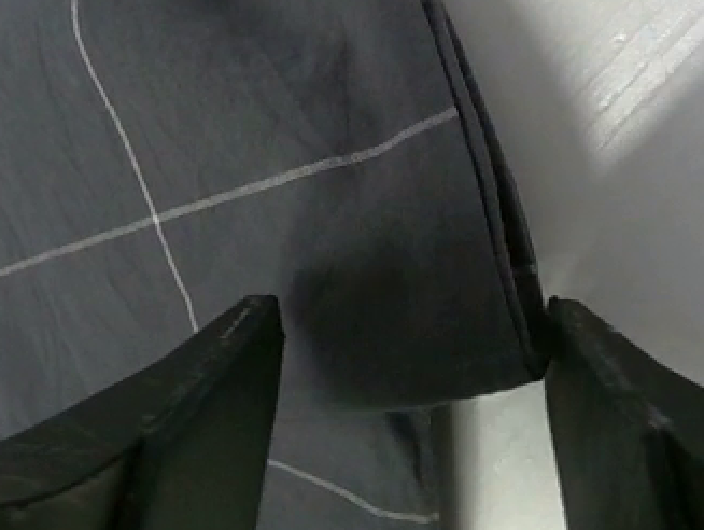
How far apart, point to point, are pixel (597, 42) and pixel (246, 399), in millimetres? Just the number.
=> 81
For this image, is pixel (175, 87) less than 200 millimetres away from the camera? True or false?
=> true
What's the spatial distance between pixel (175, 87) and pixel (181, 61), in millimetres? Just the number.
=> 5
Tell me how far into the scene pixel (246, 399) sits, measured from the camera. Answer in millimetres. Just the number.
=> 120
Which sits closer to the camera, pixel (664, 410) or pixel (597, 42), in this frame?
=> pixel (664, 410)
